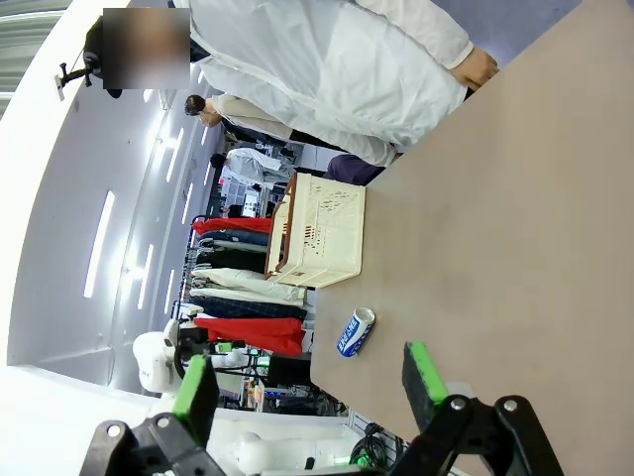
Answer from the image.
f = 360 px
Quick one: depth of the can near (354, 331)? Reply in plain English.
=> Looks like 0.81 metres.
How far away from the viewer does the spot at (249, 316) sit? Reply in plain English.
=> Close to 2.28 metres.
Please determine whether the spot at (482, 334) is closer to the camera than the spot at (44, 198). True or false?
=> true
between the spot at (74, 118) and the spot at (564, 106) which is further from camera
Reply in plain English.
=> The spot at (74, 118), it's more distant.
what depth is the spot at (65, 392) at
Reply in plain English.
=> Around 1.60 metres.
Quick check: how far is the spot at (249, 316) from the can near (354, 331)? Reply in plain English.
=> Around 1.59 metres.
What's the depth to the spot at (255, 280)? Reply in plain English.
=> I'd estimate 2.13 metres.
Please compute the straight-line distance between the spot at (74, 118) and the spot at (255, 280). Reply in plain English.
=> Around 2.11 metres.
